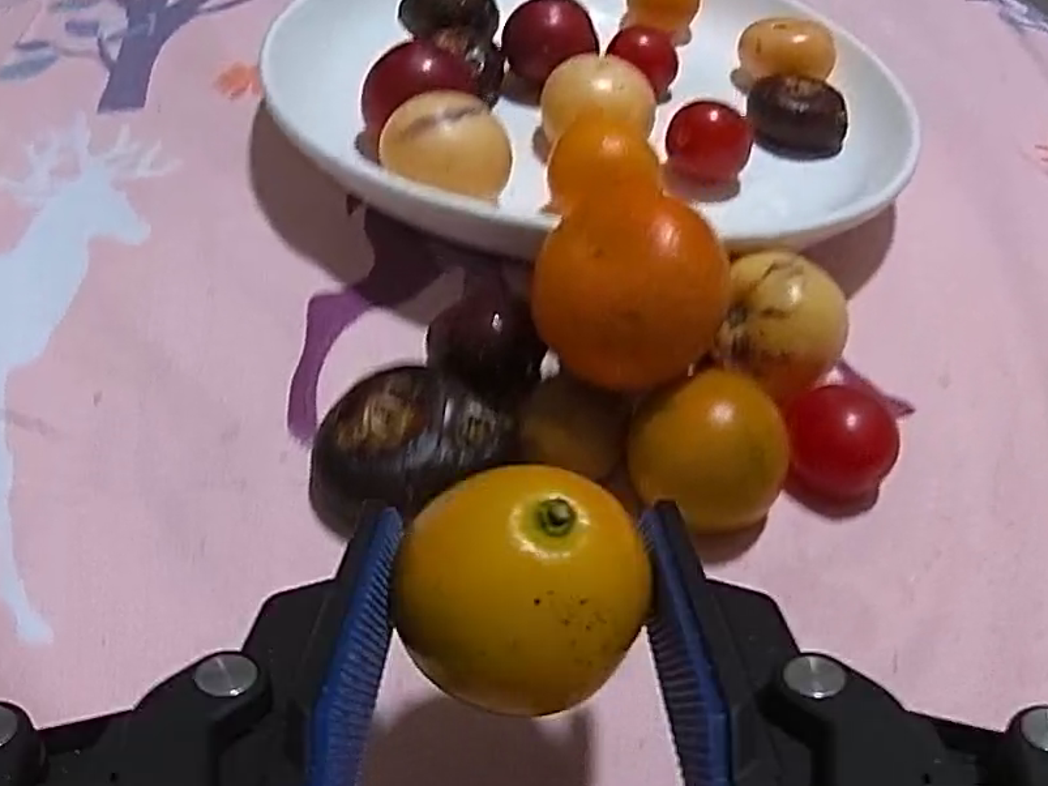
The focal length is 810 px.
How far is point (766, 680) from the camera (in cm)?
7.7
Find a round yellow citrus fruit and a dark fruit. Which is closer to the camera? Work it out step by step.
Round yellow citrus fruit: pixel (525, 572), depth: about 9.6 cm
Dark fruit: pixel (480, 342), depth: about 19.8 cm
Depths: 9.6 < 19.8
Answer: round yellow citrus fruit
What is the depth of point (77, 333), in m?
0.218
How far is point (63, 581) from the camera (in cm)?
16.1
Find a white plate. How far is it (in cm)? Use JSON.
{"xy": [336, 30], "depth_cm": 32.3}
